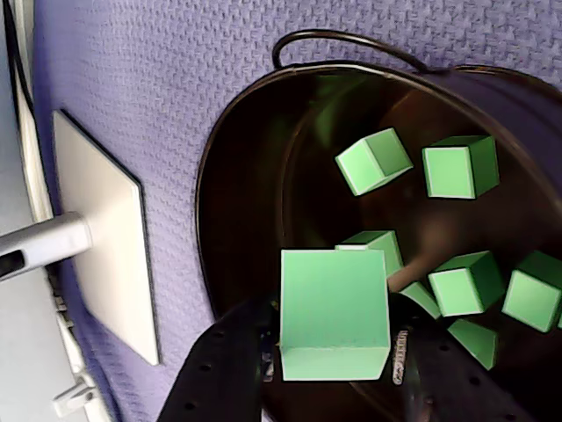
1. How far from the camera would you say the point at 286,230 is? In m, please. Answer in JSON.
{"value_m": 0.253}
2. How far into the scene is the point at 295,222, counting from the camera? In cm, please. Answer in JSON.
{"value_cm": 25.2}
